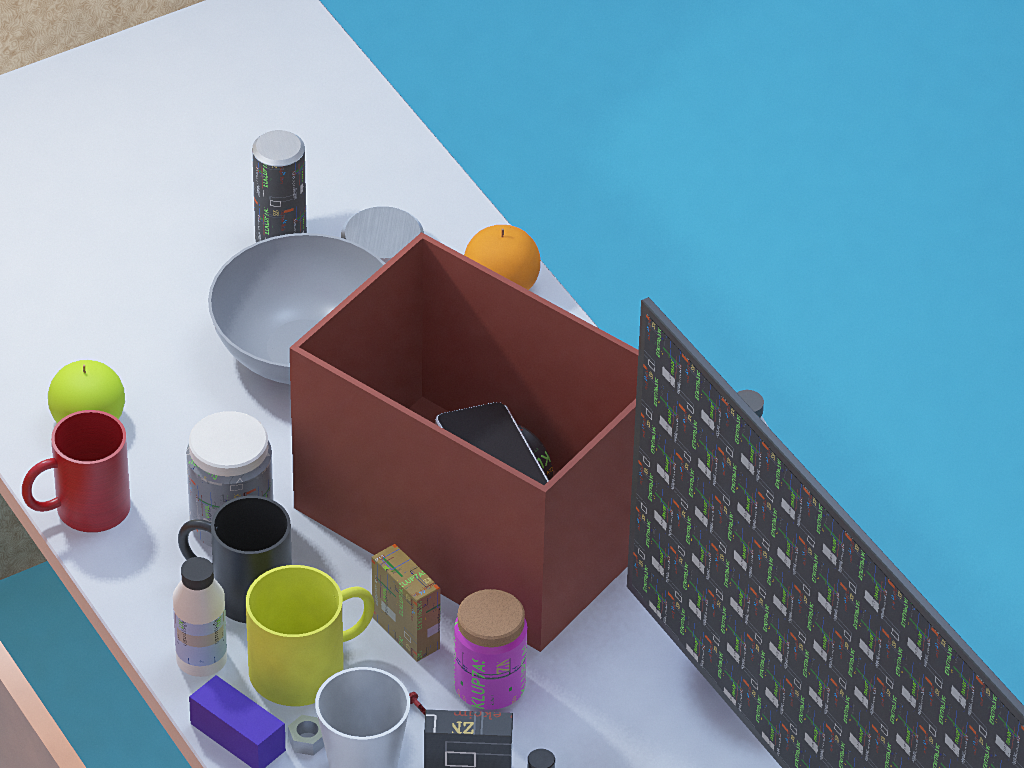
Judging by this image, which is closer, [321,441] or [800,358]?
[321,441]

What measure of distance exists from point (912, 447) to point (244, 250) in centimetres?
126.5

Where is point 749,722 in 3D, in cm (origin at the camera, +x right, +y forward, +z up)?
(21.0, 401.0, -29.9)

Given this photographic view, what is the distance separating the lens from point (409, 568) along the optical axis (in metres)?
4.22

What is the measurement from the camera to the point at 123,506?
436.8 centimetres

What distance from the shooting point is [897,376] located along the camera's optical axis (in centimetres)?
562.2

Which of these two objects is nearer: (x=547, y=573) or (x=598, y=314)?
(x=547, y=573)

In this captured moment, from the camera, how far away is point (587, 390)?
14.176 feet

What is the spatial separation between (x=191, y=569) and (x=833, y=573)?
702 mm

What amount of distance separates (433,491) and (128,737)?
3.537 ft

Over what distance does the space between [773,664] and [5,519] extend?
1.60 metres

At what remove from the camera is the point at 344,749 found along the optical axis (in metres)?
4.09

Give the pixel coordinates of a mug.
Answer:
(298, 632)

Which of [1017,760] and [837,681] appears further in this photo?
[837,681]

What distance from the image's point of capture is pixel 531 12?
6.09 metres

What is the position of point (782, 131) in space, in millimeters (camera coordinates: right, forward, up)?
(354, 5936, 331)

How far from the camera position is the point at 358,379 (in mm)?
4370

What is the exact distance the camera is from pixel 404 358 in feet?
14.54
